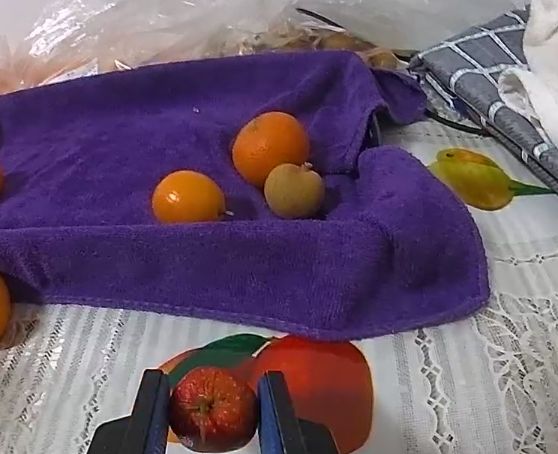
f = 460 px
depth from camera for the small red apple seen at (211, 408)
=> ~4.1 in
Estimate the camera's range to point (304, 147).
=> ~9.0 in
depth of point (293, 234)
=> ~6.4 in
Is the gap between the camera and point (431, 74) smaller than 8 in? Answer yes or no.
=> No
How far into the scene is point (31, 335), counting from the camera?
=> ~7.1 in
